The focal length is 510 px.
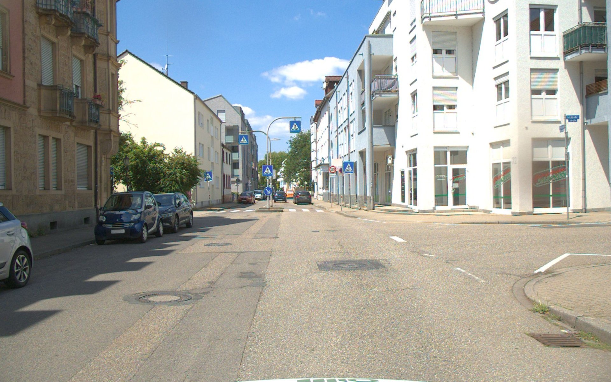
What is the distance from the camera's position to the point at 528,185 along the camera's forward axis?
2316cm

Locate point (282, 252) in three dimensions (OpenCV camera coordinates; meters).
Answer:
(-0.68, 1.48, 12.41)

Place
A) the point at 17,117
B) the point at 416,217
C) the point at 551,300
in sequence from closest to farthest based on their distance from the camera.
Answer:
the point at 551,300 < the point at 17,117 < the point at 416,217

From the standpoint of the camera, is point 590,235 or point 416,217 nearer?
point 590,235

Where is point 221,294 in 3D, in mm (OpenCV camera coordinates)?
(-1313, 1498, 7603)

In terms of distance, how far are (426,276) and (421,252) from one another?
3118 mm

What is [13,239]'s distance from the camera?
8.40 metres

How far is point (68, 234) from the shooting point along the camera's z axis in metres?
18.3

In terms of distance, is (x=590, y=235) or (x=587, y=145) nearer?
(x=590, y=235)

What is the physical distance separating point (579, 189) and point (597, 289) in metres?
18.3

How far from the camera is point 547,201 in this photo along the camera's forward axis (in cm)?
2353

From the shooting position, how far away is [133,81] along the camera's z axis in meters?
45.1

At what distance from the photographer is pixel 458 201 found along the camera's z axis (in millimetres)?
29845

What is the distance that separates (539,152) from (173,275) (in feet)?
63.4

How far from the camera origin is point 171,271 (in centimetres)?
983

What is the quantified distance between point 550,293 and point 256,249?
24.8 ft

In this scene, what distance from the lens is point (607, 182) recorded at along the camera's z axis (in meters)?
23.7

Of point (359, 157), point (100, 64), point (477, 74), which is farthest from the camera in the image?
point (359, 157)

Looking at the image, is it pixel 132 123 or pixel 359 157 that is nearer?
pixel 359 157

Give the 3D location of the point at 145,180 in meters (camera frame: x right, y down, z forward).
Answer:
(-13.25, -0.54, 41.20)

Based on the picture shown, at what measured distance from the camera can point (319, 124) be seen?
235 feet

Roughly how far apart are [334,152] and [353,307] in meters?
46.4

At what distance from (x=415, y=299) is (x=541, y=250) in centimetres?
592
